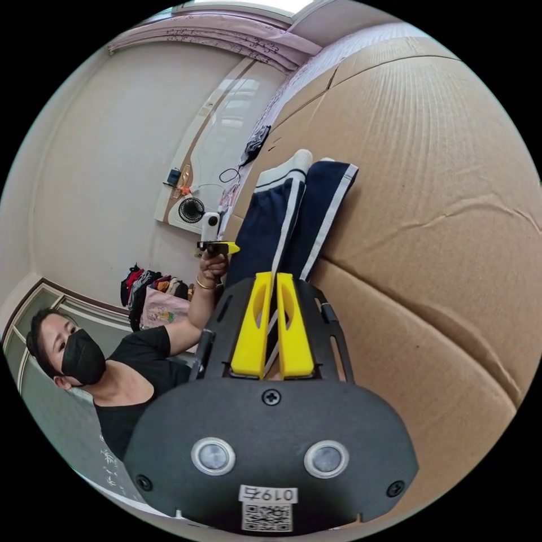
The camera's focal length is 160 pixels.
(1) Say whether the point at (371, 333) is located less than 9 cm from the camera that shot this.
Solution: No
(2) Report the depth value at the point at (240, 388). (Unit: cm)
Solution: 4.8 cm
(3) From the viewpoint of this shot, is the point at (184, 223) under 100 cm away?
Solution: No
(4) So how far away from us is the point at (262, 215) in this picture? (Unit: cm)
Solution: 44.2 cm
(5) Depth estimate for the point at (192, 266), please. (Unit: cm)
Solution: 230.8 cm
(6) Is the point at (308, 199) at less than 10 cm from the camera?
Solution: No
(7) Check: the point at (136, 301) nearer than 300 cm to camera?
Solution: Yes
